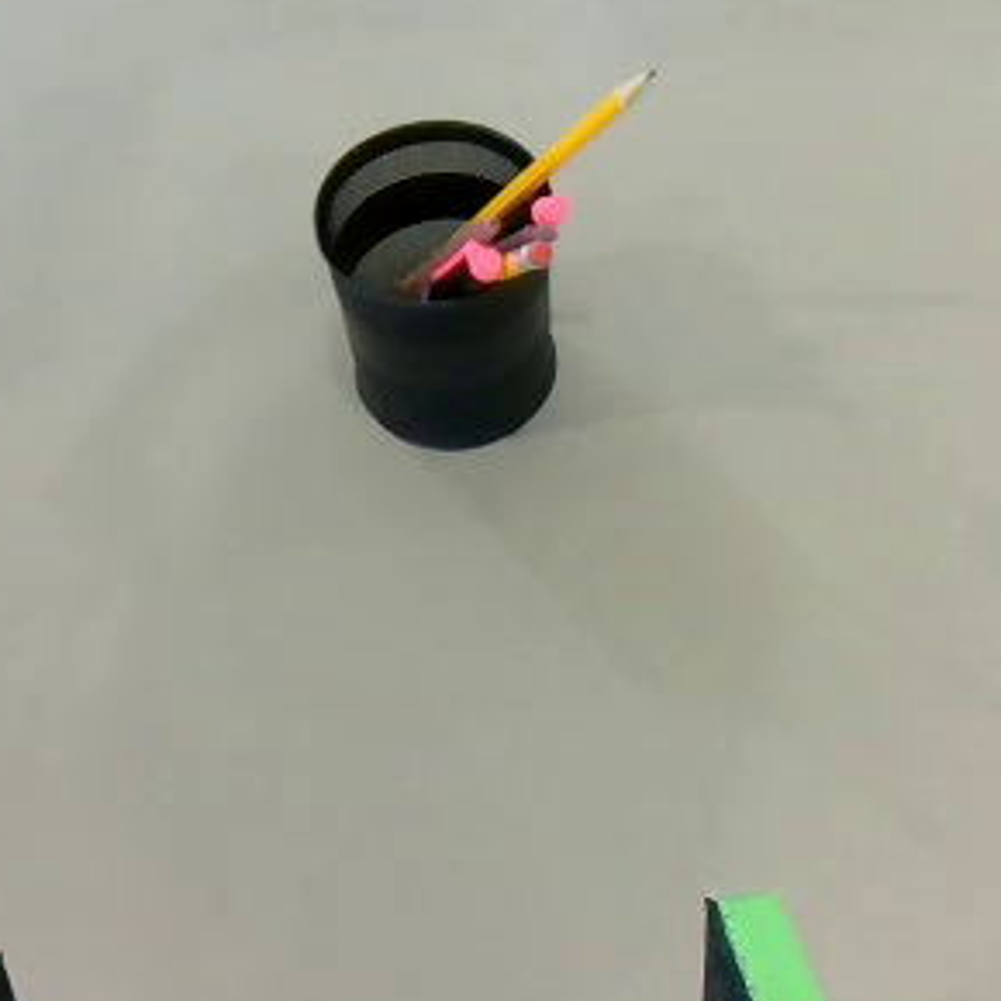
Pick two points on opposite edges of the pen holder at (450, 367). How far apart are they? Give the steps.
True size ≈ 12.5 cm
Edge pixels: (413, 127), (460, 448)
Size in pixels = √((460 - 413)² + (448 - 127)²) = 324 px
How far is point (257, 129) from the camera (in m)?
0.572
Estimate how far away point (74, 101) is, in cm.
59.9
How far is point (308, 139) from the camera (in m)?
0.564
